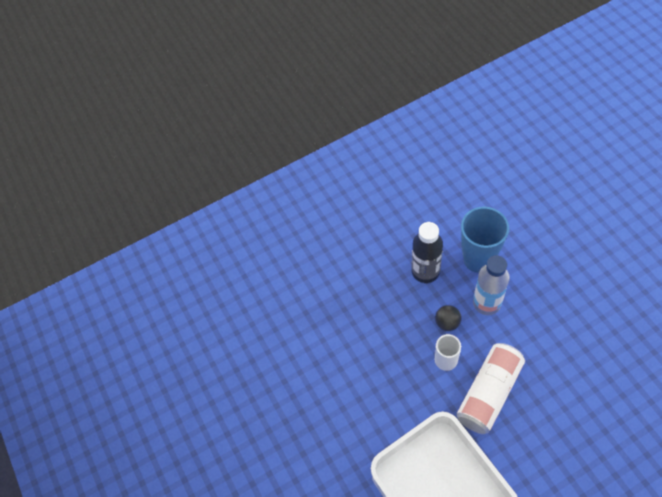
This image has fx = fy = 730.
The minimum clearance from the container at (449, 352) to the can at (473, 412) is 38 millimetres.
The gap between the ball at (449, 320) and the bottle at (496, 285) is 32 millimetres.
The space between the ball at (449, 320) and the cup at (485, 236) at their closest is 80 millimetres.
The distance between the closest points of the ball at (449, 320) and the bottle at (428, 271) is 57 millimetres.
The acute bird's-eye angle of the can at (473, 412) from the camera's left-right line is 59 degrees.
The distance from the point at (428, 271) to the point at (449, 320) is 90 millimetres.
